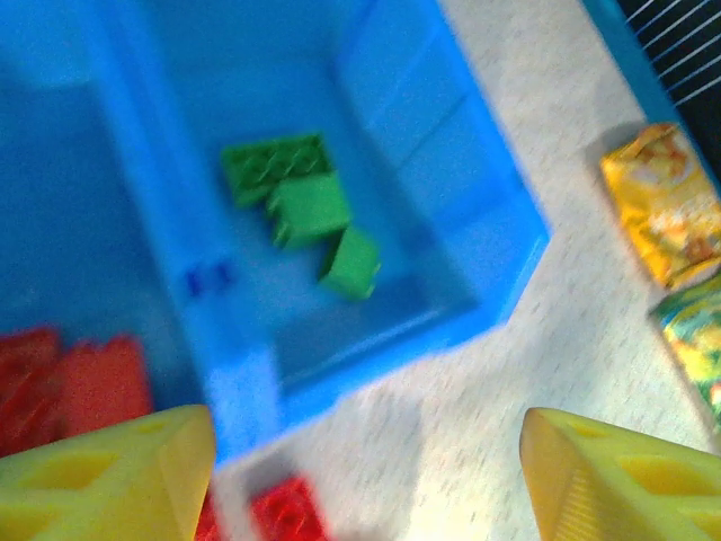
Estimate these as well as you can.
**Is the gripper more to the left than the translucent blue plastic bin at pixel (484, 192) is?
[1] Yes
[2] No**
[1]

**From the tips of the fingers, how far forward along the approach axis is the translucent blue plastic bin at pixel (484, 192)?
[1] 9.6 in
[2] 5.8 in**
[2]

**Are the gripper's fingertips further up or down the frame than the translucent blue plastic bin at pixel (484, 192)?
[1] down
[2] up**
[1]

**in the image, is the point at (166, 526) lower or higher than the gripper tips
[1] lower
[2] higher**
[1]

